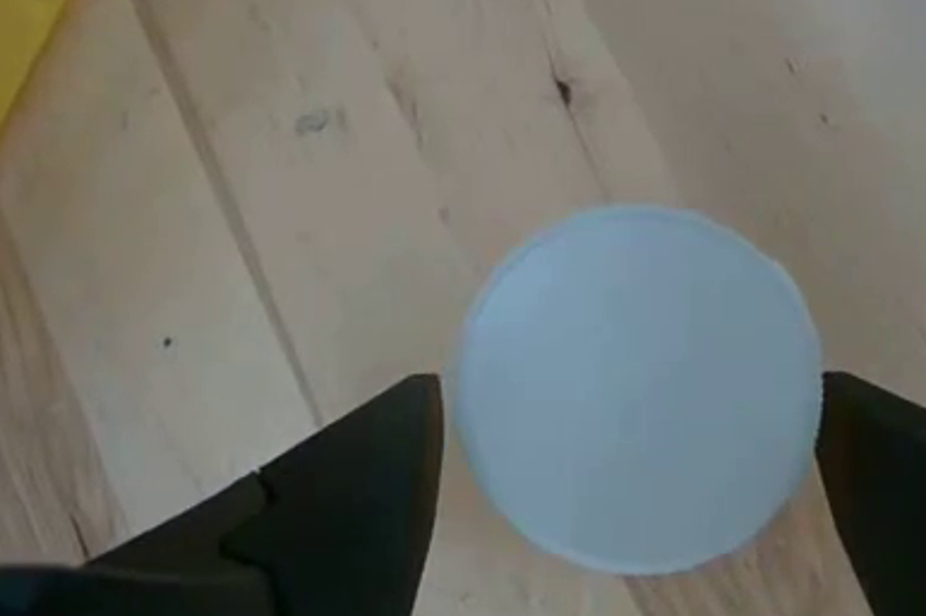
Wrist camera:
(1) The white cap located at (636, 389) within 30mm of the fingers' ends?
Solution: yes
